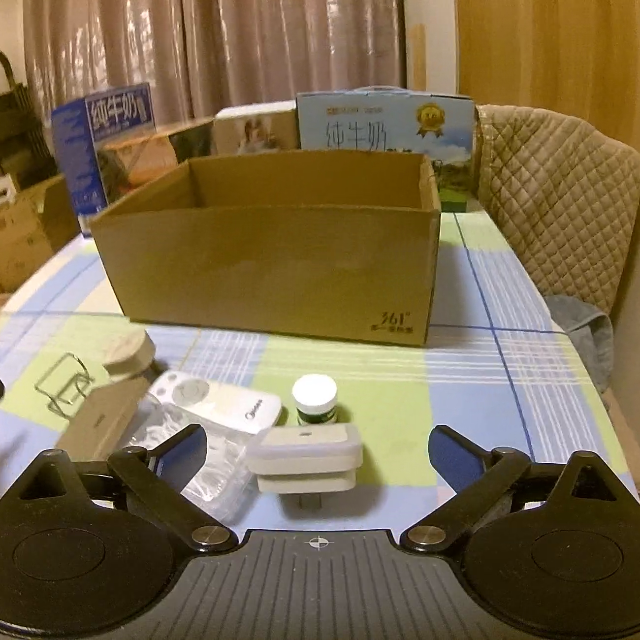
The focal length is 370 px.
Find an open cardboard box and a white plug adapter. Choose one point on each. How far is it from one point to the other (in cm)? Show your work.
Open cardboard box: pixel (270, 266), depth ≈ 29.7 cm
White plug adapter: pixel (307, 456), depth ≈ 18.4 cm
Gap across the image ≈ 12.5 cm
Depth gap = 29.7 - 18.4 = 11.3 cm
Total distance = √(gap across the image² + depth gap²) = √(12.5² + 11.3²) = 16.9 cm
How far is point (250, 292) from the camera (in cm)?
32.1
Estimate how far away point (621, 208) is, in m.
0.537
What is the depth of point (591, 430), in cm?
22.7
